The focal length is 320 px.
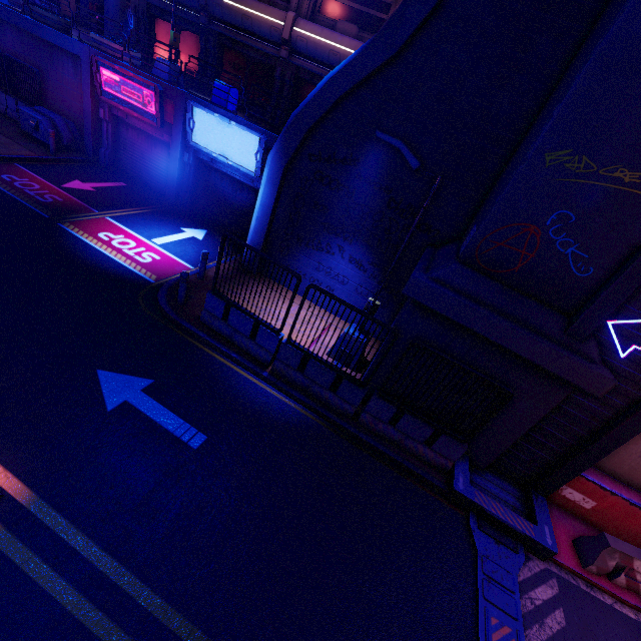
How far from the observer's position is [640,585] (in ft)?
23.5

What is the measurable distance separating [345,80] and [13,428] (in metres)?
11.0

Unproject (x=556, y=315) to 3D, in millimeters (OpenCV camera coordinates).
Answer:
(4950, -95, 6727)

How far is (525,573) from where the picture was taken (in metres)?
6.91

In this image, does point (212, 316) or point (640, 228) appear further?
point (212, 316)

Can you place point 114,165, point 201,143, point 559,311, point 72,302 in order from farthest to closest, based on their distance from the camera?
point 114,165, point 201,143, point 72,302, point 559,311

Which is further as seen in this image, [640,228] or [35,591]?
[640,228]

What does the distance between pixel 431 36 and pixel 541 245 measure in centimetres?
614

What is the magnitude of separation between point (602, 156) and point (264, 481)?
28.3ft

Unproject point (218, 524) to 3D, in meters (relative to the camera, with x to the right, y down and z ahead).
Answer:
(-1.78, 3.57, 5.61)

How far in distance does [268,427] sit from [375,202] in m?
7.39

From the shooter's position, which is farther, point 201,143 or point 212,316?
point 201,143

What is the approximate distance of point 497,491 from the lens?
8.20 m

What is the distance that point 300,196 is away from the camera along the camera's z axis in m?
11.1

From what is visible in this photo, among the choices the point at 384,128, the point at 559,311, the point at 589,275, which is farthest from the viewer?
the point at 384,128

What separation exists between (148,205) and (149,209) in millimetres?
460

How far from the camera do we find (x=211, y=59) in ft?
58.8

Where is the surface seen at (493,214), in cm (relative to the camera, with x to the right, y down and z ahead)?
(352, -215, 654)

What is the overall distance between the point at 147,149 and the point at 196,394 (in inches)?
557

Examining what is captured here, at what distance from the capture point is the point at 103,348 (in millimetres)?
7688

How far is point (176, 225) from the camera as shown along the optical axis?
14125mm

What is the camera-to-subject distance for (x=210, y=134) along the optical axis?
13016 mm

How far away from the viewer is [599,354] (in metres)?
6.52
